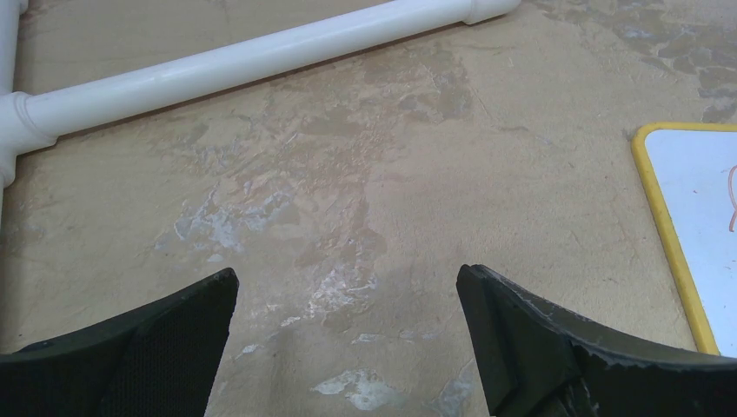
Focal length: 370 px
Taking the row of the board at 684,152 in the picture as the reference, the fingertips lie below it.
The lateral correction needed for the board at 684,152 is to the right.
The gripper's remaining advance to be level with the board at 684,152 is 9 centimeters.
